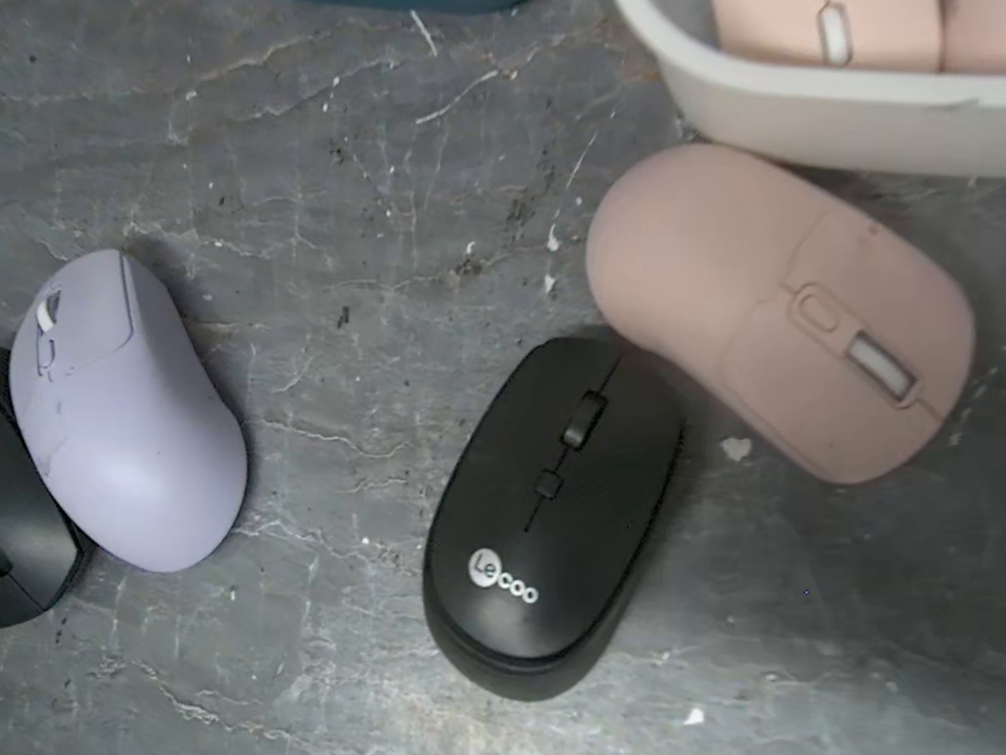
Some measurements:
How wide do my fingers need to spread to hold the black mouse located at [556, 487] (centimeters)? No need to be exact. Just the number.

6

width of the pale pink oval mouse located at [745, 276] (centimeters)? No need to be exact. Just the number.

6

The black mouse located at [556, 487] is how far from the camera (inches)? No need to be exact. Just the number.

7

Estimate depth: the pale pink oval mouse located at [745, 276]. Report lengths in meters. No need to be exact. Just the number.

0.18

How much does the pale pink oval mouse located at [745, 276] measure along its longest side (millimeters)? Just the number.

104

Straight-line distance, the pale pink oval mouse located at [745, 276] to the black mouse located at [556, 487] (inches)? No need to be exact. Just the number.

3

